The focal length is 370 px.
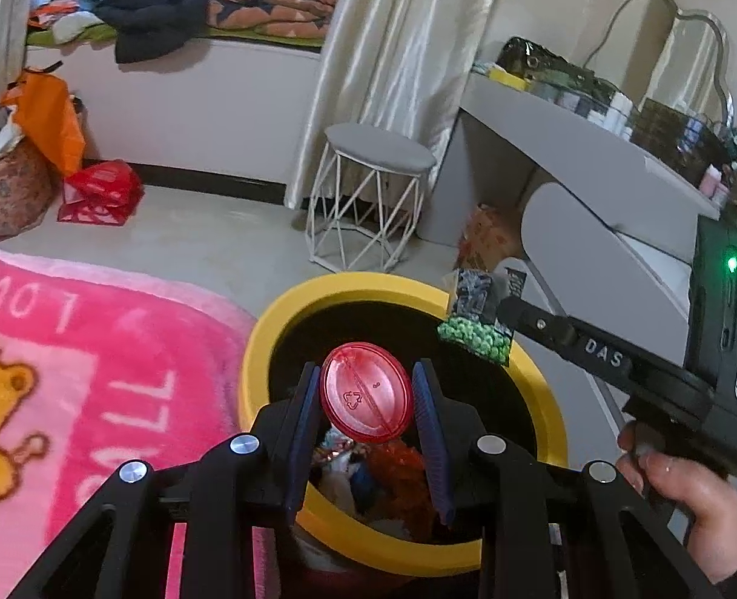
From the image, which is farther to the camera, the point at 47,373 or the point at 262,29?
the point at 262,29

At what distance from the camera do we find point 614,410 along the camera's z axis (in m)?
0.467

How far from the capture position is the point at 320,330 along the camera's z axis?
32.1cm

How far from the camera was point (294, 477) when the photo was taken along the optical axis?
3.03 inches

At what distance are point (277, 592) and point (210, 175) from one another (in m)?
1.501

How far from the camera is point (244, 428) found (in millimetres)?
201

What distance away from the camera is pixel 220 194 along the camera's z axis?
1431 mm

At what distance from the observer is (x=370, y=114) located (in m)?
1.189

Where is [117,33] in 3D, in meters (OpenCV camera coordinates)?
(-0.950, -0.999, 0.896)

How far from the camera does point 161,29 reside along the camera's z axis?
90.4 cm

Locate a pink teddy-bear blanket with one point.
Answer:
[0,386]

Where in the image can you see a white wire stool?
(369,203)

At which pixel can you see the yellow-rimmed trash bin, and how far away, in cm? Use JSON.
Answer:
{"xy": [393, 543], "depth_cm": 17.2}

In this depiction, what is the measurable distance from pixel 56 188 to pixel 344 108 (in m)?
1.200

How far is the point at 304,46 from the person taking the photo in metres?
1.082

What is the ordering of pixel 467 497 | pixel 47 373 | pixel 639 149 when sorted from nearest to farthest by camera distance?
pixel 467 497, pixel 47 373, pixel 639 149

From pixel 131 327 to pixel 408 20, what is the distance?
122.6 cm

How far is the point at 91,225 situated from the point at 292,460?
1.435m

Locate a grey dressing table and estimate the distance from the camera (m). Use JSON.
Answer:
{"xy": [607, 176], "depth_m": 0.520}

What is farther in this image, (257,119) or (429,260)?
(429,260)

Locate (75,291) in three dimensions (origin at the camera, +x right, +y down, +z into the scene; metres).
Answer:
(-0.266, -0.005, 0.262)

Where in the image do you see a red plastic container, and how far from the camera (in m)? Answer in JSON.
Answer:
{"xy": [366, 398], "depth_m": 0.111}
